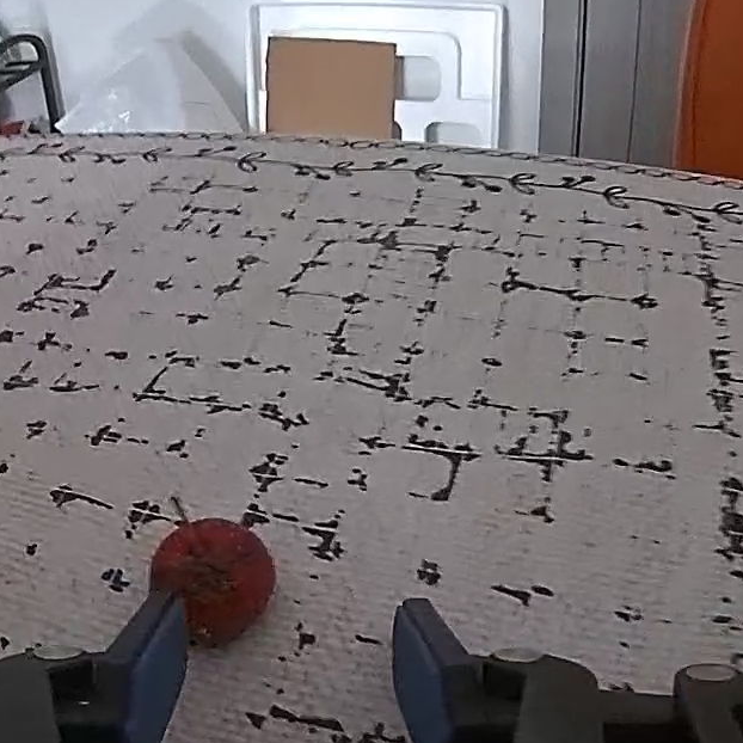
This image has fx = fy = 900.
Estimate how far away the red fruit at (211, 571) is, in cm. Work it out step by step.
Real size: about 2.4 cm
Endpoints: (176, 528), (254, 622)
Size in the image = sqrt((254 - 176)^2 + (622 - 528)^2) = 122 px
Distance from the camera = focal length * real size / size in the image = 900 * 2.4 / 122 = 17.7 cm
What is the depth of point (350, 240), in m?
0.31
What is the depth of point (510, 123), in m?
1.52
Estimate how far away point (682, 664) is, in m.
0.16
